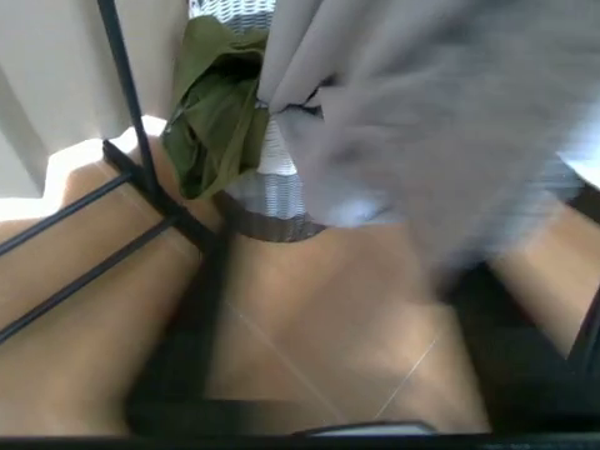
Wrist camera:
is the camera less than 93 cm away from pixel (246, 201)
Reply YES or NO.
YES

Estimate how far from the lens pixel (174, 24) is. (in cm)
85.1 cm.

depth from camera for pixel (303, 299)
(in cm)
It's about 82.0 cm away.

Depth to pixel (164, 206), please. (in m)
I'd estimate 0.882 m.

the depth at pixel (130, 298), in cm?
78.5 cm from the camera.

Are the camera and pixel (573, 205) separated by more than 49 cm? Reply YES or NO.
YES

